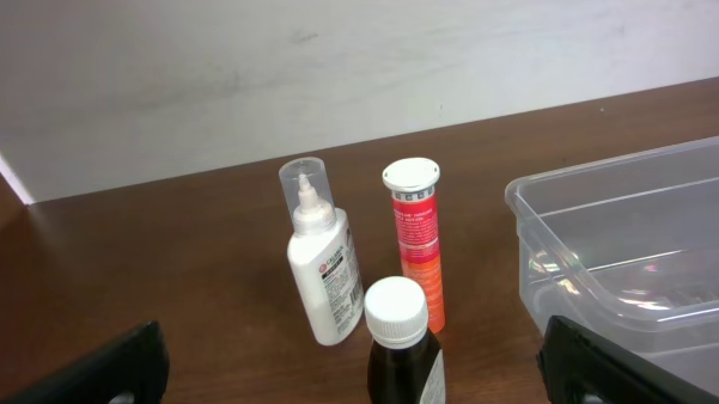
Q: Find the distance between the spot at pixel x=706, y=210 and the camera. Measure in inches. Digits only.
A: 11.7
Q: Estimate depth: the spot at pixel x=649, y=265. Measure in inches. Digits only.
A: 12.3
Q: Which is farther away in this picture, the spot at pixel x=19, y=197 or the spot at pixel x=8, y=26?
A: spot at pixel x=19, y=197
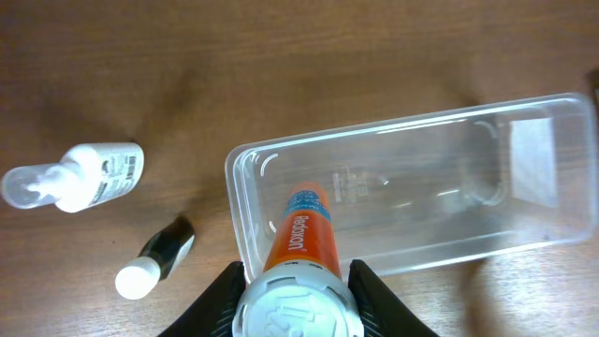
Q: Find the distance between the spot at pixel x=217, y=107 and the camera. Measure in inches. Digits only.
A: 13.7
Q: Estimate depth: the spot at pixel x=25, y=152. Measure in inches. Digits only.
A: 13.6
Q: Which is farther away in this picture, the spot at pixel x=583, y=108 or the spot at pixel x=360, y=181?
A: spot at pixel x=360, y=181
